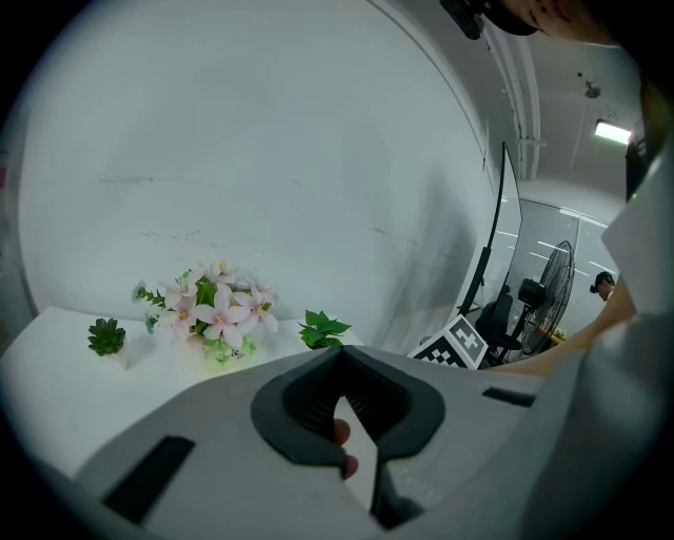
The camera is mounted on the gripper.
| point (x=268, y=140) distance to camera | 30.1 cm |
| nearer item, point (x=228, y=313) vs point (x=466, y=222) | point (x=228, y=313) |
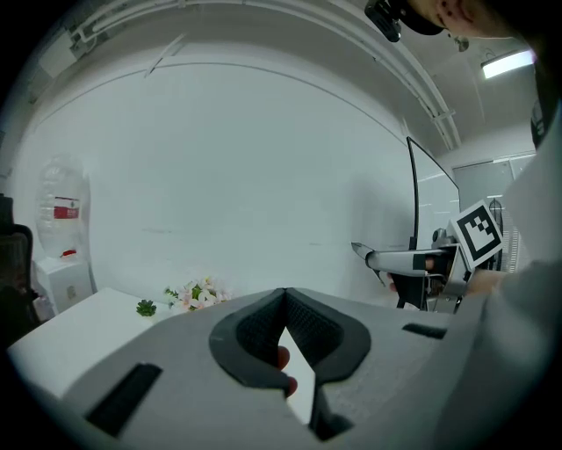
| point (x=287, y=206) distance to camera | 62.8 cm |
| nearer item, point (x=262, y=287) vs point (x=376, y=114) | point (x=262, y=287) |
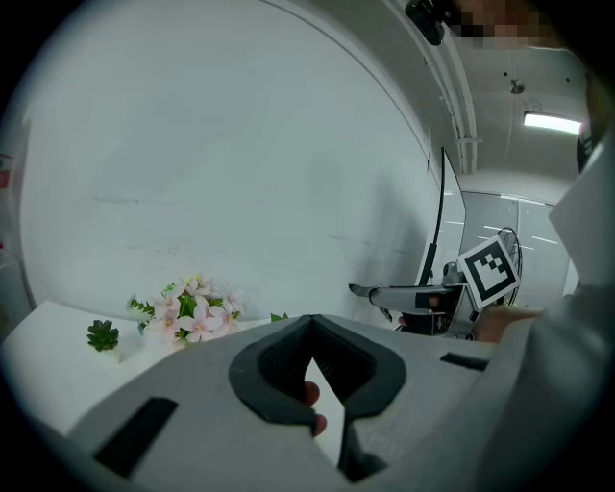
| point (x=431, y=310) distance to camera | 13.8 cm |
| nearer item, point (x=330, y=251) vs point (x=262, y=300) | point (x=262, y=300) |
